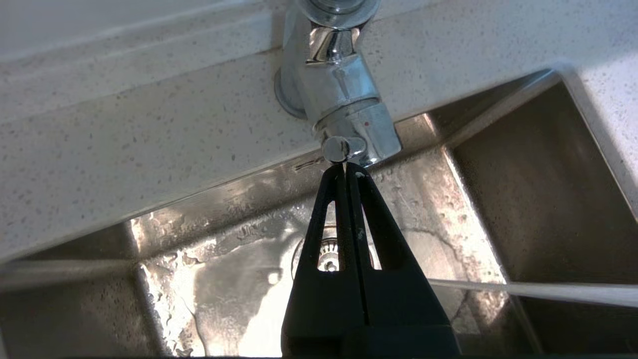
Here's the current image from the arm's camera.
[request] What is the depth value of pixel 83,183? Answer in a sentence.
[reply] It's about 22.7 cm away.
[request] how far is pixel 463,260 from pixel 616,87 in real life
Tell me briefly.
[reply] 27.1 cm
[request] i need the depth for pixel 463,260
Tell me briefly.
[reply] 47.3 cm.
[request] How far is pixel 165,34 to pixel 254,254? Tell me briefly.
[reply] Straight line: 28.4 cm.
[request] Camera distance of pixel 165,34? Tell me briefly.
[reply] Estimated at 25.5 cm.
[request] Check whether the distance from the camera to pixel 254,254 exceeds 100 cm. True or false?
[reply] False.
